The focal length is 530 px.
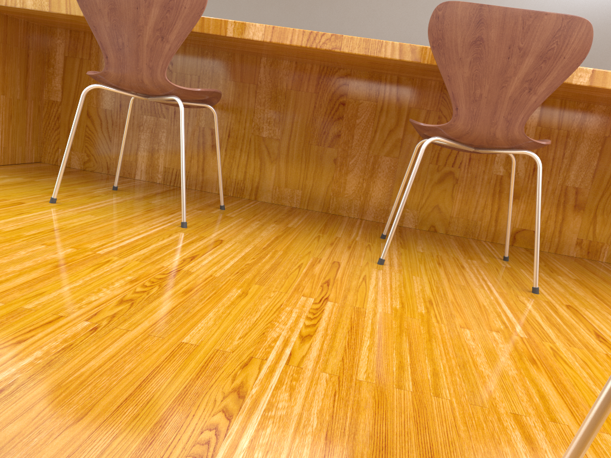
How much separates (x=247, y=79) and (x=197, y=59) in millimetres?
214

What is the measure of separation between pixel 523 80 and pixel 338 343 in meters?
0.86

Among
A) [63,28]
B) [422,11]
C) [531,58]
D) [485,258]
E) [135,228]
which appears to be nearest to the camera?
[531,58]

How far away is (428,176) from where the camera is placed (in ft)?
6.64

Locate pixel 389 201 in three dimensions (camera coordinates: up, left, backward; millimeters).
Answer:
(108, -327, -2065)

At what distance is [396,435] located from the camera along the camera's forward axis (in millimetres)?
635

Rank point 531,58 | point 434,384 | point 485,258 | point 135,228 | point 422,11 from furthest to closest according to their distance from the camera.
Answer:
point 422,11
point 485,258
point 135,228
point 531,58
point 434,384

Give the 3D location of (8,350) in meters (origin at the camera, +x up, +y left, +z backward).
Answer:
(-0.16, 0.39, -0.69)

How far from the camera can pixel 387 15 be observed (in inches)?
78.3

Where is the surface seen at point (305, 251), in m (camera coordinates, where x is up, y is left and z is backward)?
(-0.06, 0.00, -1.45)

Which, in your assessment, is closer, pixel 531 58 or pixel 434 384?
pixel 434 384

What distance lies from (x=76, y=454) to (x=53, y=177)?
1.67 metres

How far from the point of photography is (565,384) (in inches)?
33.6

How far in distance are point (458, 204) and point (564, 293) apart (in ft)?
2.18

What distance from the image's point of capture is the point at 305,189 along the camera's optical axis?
211 centimetres

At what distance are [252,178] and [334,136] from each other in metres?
0.37

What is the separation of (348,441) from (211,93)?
1.22 metres

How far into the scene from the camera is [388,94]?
6.54 ft

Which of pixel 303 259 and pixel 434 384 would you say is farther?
pixel 303 259

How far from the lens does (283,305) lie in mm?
1010

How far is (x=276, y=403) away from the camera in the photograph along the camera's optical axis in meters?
0.66

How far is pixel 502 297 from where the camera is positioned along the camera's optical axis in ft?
4.26

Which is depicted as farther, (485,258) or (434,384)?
(485,258)
